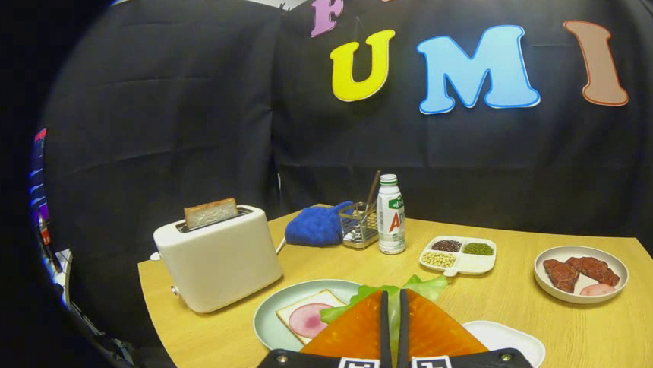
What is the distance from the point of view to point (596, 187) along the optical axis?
13.54 inches

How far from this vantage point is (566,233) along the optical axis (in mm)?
423

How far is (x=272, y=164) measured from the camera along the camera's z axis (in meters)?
1.373

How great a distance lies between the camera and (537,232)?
1.611ft

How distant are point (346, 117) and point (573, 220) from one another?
87.0cm

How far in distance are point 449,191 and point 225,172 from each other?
1.042 meters

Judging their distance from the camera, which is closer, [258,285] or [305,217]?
[258,285]

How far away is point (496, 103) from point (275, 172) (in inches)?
45.34

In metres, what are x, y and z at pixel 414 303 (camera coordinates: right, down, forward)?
(0.042, 0.073, 0.111)

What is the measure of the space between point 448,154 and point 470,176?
3.84 inches

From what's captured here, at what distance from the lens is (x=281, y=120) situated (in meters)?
1.236

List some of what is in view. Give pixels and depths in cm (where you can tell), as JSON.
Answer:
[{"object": "leafy greens", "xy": [427, 287]}, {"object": "bottle", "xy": [390, 215], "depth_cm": 53.6}, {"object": "wire holder", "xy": [359, 224]}, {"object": "toaster", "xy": [219, 264], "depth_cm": 37.9}, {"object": "pale green plate", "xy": [267, 327], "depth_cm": 30.7}, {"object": "white tray", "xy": [511, 341], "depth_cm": 18.6}]

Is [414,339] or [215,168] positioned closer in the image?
[414,339]

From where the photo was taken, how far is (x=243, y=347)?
10.91 inches

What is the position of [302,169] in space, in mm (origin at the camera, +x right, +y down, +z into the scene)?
(-114, -75, 1164)

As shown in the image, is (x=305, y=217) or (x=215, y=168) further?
(x=215, y=168)

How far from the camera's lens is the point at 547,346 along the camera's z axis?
0.149 m

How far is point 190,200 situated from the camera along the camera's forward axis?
109.0cm
